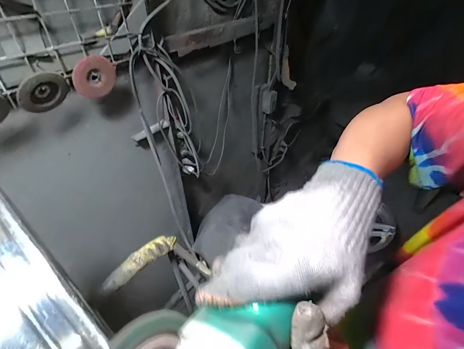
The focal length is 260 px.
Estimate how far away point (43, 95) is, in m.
0.502
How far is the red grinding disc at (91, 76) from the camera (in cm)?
57.5
